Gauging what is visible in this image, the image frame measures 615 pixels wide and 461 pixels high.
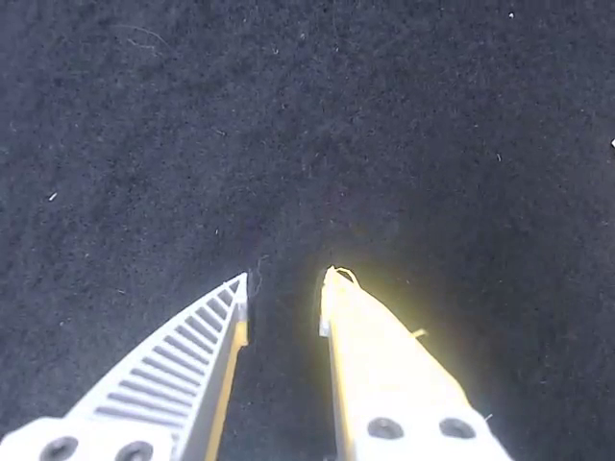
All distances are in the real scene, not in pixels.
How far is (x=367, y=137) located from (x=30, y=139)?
119mm

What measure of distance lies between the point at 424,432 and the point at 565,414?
0.426 ft

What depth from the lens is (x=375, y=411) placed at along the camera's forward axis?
3.13 inches

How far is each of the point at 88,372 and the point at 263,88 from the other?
11.6 cm

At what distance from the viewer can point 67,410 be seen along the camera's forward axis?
14.5 centimetres

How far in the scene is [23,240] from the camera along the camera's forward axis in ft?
0.486

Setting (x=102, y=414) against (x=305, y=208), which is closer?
(x=102, y=414)

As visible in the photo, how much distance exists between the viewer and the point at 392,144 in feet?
0.544

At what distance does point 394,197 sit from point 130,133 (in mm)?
98

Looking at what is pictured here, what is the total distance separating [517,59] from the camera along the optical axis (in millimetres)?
175

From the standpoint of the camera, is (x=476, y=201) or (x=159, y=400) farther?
(x=476, y=201)

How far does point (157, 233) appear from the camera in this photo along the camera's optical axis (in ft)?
0.502

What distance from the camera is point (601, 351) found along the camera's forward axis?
17.2cm

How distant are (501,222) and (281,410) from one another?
0.356 feet

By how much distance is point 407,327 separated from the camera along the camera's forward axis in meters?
0.162

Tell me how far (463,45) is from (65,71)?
14.9cm

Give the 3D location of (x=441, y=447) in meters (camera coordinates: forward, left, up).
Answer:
(0.071, -0.024, -0.036)

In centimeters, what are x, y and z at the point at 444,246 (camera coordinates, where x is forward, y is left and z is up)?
(16.6, -5.6, -0.8)

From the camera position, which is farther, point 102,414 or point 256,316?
point 256,316

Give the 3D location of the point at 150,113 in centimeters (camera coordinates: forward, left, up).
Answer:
(15.6, 5.2, 3.9)

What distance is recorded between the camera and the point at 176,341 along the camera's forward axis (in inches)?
4.06
